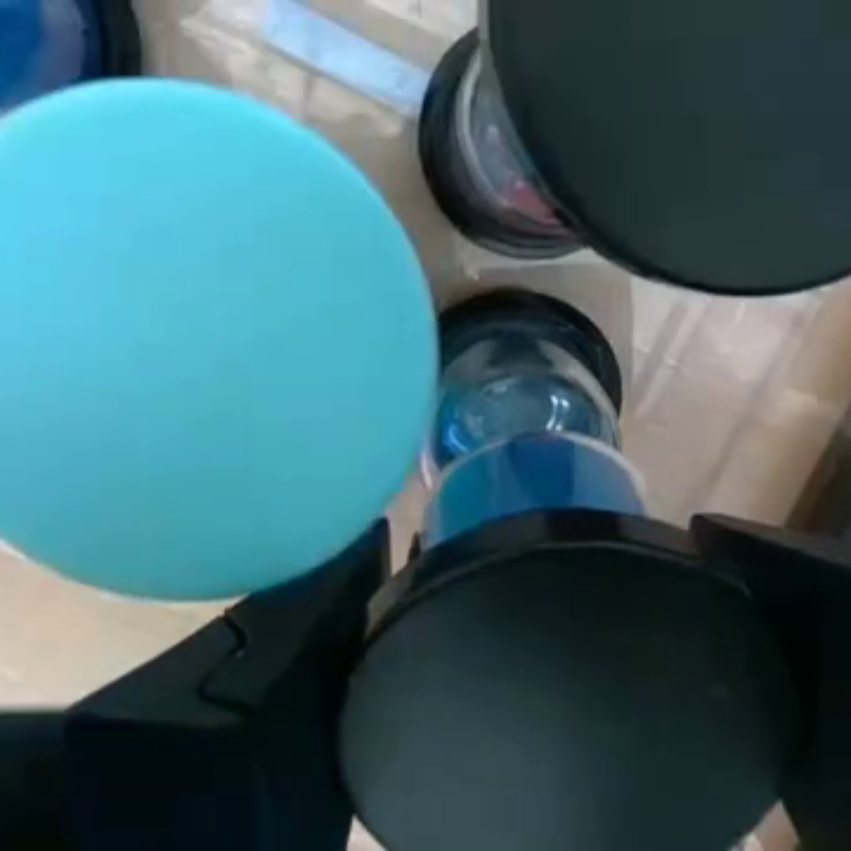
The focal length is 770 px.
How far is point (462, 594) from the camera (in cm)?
6.7
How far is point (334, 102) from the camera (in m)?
0.152
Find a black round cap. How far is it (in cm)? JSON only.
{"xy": [556, 700], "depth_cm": 7.0}
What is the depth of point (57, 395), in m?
0.061
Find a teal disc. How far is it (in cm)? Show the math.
Pixel: (166, 336)
Edges: (161, 79), (161, 599)
Span in pixels = 599 - 79 = 520 px
True span ≈ 4.2 cm
Distance from the camera = focal length × true span / span in pixels = 770 × 4.2 / 520 = 6.2 cm
